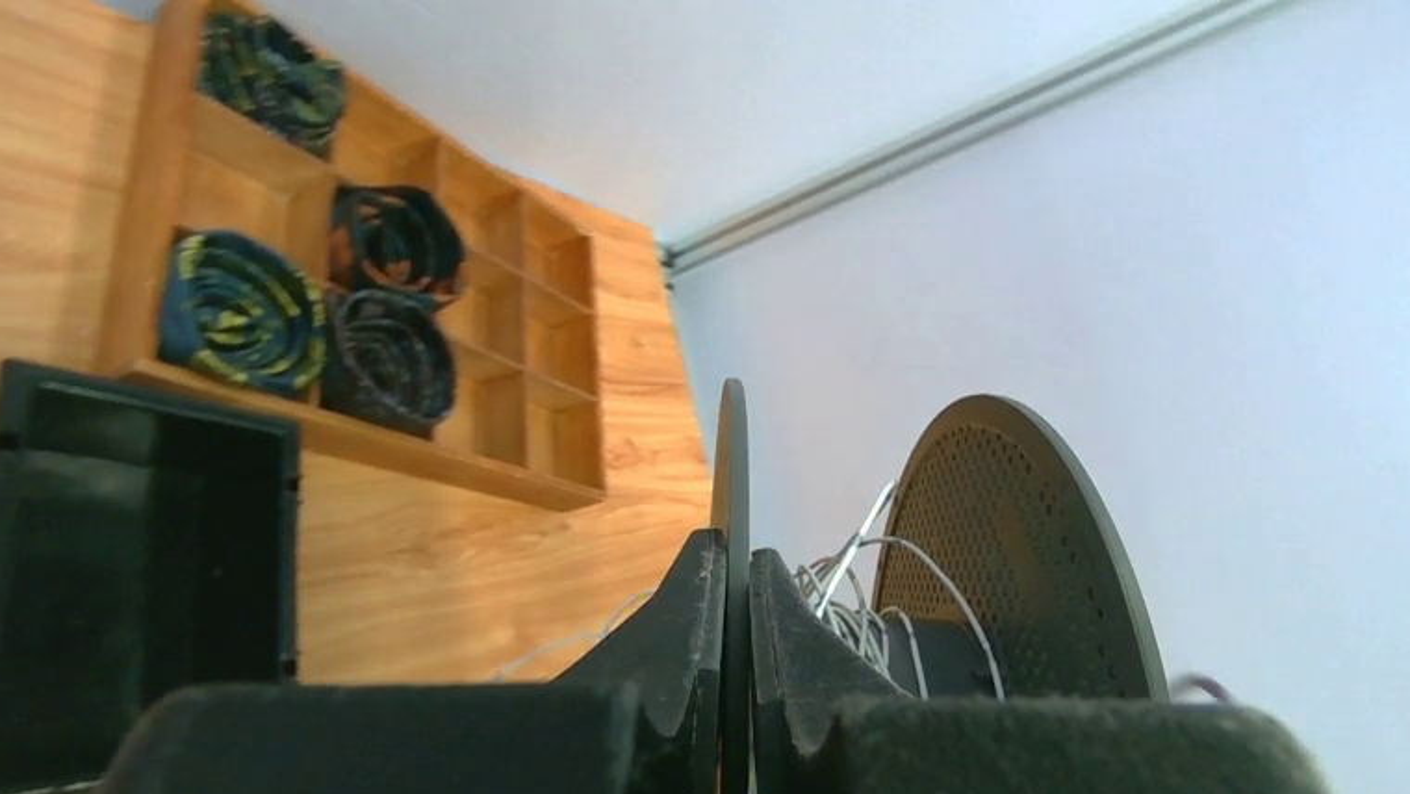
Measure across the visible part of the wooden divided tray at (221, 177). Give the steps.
Physical size ≈ 35.1 cm
Opposite edges: (126, 191), (592, 303)
Size in pixels = √((592 − 126)² + (303 − 191)²) = 479 px
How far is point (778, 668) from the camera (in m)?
0.085
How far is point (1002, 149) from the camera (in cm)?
84.1
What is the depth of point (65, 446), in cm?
37.1
